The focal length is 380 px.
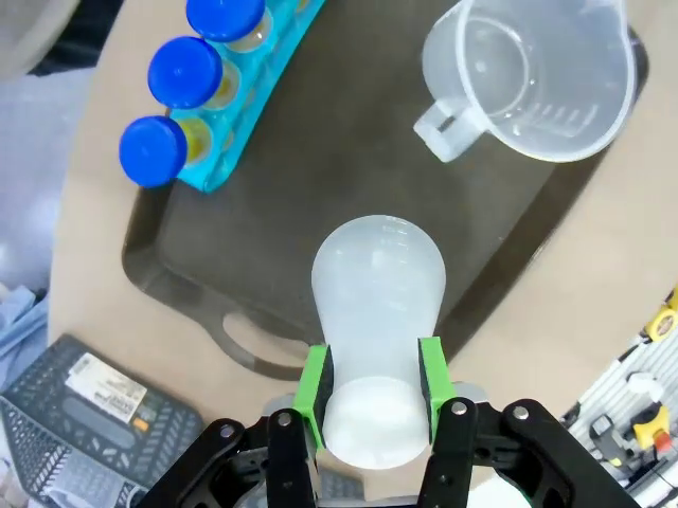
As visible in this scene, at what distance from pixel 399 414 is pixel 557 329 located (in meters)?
0.297

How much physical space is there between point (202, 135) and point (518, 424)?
20.8 cm

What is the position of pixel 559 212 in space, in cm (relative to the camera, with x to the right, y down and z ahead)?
(16.3, -3.6, 25.7)

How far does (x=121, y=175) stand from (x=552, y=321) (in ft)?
1.364

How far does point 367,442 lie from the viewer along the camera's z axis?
0.116m

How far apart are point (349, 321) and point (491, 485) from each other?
0.706 metres

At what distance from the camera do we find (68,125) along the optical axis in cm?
112.5

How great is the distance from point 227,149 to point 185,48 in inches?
3.69

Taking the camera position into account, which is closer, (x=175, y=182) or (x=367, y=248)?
(x=367, y=248)

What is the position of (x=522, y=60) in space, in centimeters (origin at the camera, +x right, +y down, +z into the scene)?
(13.1, -14.6, 23.4)

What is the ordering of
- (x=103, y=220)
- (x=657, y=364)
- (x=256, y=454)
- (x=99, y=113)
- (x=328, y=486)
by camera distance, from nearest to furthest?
(x=256, y=454) → (x=99, y=113) → (x=103, y=220) → (x=328, y=486) → (x=657, y=364)

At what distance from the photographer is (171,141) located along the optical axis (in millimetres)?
160

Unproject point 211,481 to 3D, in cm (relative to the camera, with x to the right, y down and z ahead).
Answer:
(-3.5, 5.9, 8.7)

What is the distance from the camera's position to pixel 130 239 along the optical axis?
0.278 metres

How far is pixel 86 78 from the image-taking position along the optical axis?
1.054 m

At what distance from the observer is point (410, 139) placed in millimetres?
264

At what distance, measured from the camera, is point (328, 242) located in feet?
0.702

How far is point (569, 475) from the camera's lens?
2.73 inches

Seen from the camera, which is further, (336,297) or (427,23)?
(427,23)

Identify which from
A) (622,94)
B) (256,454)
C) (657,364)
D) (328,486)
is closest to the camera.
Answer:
(256,454)

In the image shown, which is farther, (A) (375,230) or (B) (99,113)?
(B) (99,113)

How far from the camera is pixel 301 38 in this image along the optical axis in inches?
9.12

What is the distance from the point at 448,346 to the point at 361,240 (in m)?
0.164
